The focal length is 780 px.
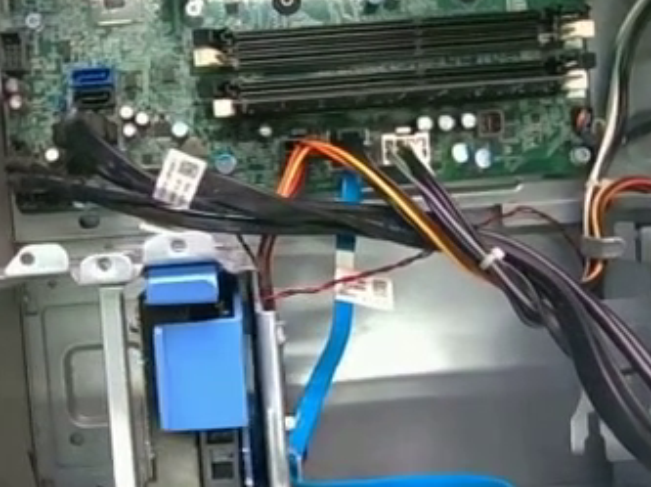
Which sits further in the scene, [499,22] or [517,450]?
[517,450]

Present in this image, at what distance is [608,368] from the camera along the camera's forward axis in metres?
0.25

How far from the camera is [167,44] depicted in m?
0.32

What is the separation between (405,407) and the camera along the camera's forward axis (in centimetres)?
35.6

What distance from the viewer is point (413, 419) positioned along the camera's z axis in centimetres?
35.6

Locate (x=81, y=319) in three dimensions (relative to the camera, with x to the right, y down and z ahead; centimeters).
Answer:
(-10.8, 3.4, 33.2)

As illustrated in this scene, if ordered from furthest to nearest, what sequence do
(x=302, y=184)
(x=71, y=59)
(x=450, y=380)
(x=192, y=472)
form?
(x=450, y=380) → (x=71, y=59) → (x=302, y=184) → (x=192, y=472)

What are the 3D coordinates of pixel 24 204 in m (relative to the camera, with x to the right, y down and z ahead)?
(-0.124, -0.016, 0.308)

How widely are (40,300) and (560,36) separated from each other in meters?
0.24

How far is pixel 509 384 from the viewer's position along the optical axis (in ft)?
1.18

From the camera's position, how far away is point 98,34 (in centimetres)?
31.5

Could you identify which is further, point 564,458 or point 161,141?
point 564,458

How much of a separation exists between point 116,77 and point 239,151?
2.36 inches

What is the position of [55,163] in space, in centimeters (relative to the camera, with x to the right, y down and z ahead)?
(-11.0, -3.3, 30.8)

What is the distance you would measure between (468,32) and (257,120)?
3.72 inches

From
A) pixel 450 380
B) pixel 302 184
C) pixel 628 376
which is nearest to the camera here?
pixel 628 376

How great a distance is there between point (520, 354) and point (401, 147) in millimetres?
118

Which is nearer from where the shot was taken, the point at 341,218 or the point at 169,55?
the point at 341,218

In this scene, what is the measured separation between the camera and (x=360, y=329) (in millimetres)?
352

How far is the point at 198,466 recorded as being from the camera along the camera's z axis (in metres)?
0.19

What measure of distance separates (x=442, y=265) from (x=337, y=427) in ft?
0.28

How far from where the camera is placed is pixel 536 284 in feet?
0.93

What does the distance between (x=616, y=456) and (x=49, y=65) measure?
0.892 ft
